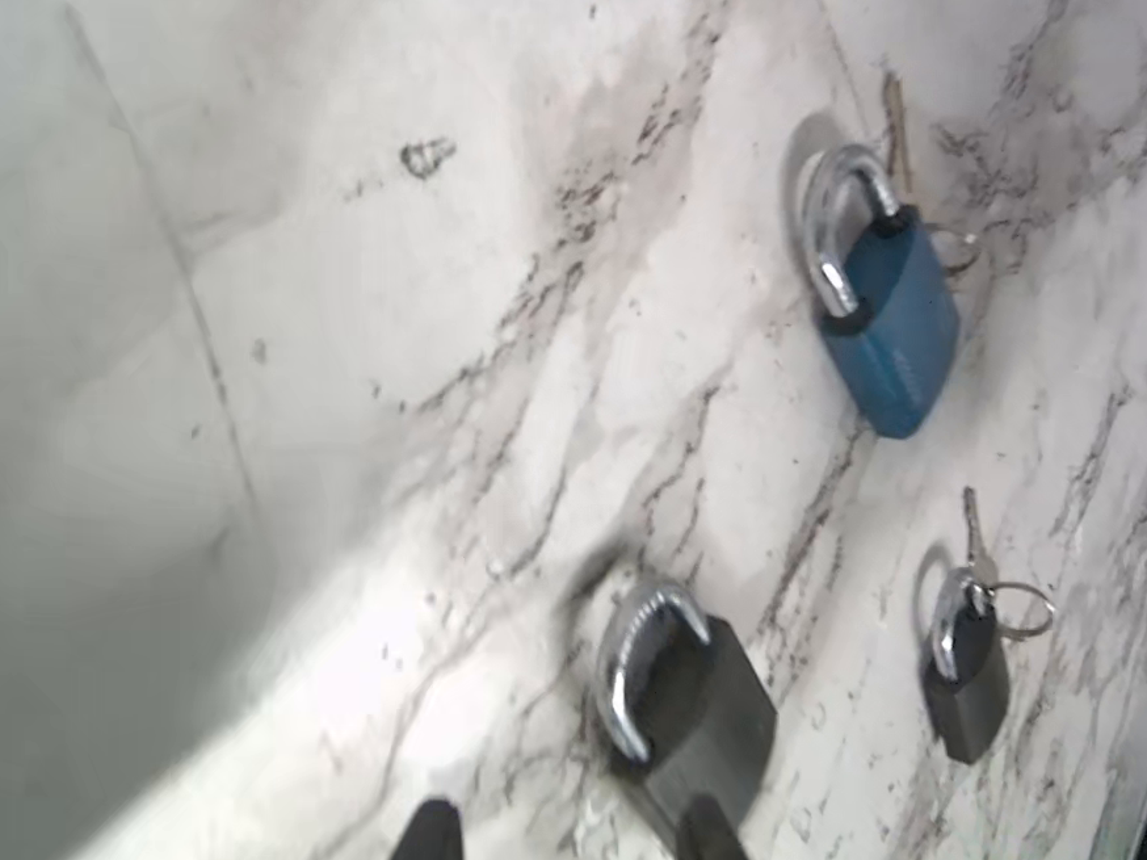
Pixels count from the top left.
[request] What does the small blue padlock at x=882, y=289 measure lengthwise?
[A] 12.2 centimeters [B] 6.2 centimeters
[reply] B
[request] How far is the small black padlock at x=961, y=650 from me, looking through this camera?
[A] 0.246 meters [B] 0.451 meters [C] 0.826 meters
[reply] A
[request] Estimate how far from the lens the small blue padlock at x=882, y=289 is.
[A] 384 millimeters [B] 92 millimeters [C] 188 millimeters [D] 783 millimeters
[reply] C
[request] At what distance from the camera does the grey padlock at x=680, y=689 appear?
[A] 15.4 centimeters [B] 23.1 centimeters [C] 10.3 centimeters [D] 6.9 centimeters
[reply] A
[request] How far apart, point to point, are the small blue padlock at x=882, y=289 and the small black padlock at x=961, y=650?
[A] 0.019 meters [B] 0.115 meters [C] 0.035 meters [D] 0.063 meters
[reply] B
